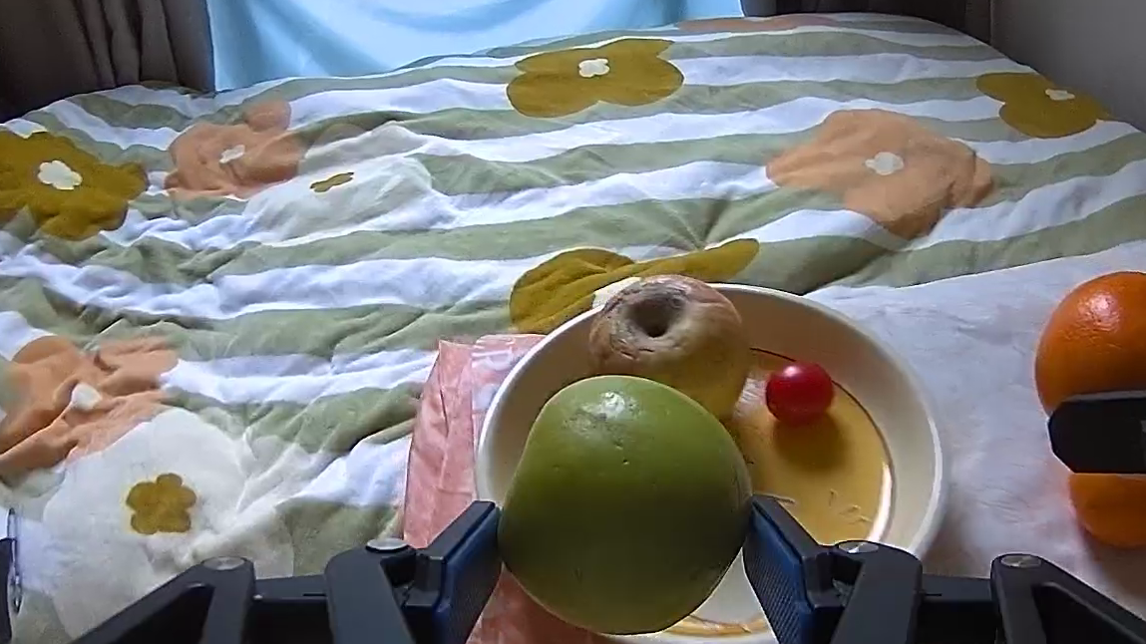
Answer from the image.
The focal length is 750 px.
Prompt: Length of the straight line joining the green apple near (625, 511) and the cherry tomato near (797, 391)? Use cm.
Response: 22.2 cm or so.

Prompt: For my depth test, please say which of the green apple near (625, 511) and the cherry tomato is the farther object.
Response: It's the cherry tomato.

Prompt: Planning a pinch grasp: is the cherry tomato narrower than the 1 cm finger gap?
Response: no

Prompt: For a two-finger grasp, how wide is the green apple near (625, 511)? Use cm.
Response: The green apple near (625, 511): about 4.3 cm.

